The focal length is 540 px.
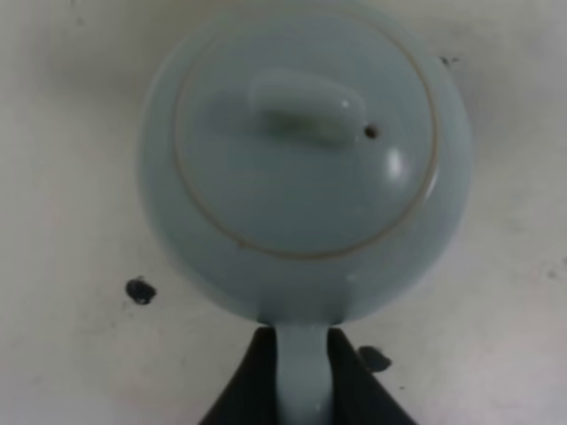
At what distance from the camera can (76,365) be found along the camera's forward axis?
219 millimetres

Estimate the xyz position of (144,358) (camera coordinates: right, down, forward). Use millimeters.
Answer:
(-54, 58, 214)

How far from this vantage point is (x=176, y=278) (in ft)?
0.682

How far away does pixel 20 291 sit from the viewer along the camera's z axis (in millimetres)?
219

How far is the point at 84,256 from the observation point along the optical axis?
0.698ft

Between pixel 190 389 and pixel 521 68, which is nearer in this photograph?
pixel 521 68

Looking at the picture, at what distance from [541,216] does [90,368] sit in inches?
7.06

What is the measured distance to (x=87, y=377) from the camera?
0.219 meters

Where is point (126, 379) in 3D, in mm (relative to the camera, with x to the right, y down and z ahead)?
(-62, 67, 217)

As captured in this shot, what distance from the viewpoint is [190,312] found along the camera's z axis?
0.686 feet

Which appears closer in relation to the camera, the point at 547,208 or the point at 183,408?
the point at 547,208

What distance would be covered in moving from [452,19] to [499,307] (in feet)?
0.328

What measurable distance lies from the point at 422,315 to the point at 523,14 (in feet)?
0.351

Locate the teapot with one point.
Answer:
[306,169]

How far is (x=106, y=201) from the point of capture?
20.9cm

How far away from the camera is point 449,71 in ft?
0.597

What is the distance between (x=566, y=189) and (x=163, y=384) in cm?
16.4
